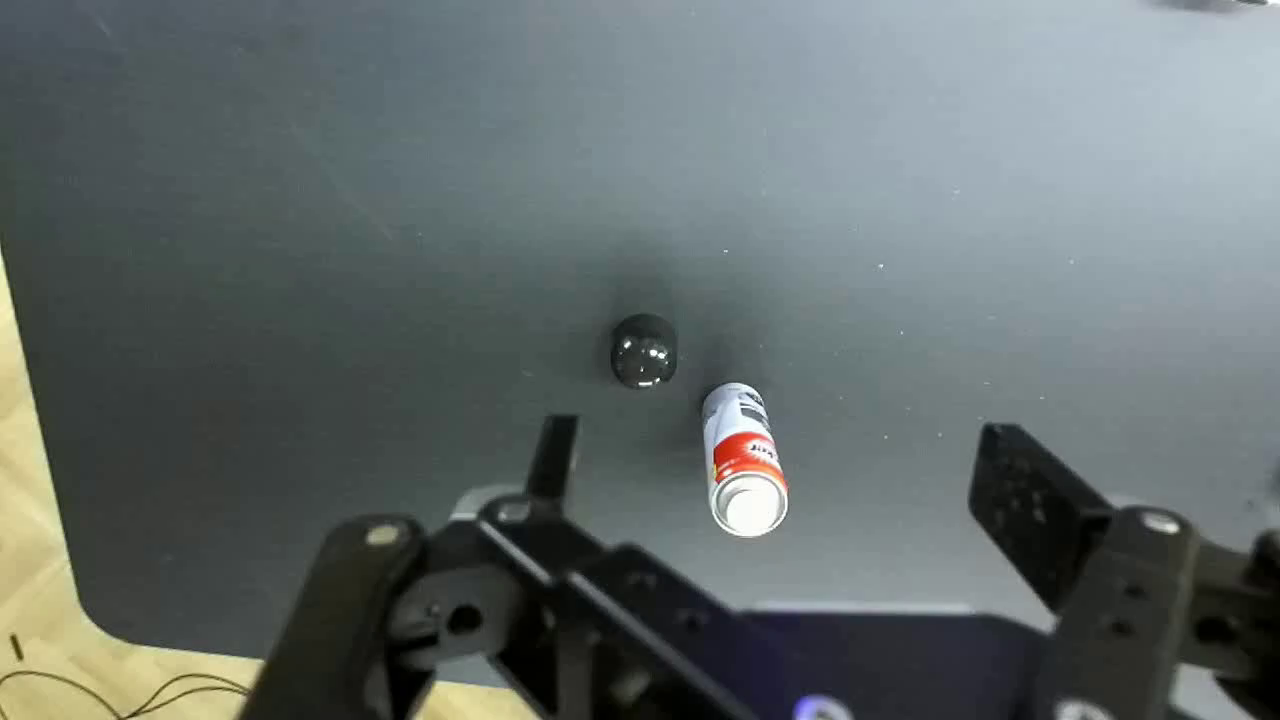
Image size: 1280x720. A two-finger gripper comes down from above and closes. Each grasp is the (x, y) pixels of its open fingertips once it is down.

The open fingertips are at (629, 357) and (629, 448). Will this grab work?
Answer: No

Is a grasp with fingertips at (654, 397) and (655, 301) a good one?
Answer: Yes

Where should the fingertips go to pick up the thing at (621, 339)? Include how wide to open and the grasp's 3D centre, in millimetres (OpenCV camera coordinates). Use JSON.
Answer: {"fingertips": [[602, 377], [686, 321]], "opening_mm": 83, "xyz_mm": [0, -11, 586]}

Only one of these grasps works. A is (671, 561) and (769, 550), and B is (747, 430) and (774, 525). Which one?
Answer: B

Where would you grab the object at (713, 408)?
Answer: [[694, 491], [798, 474]]

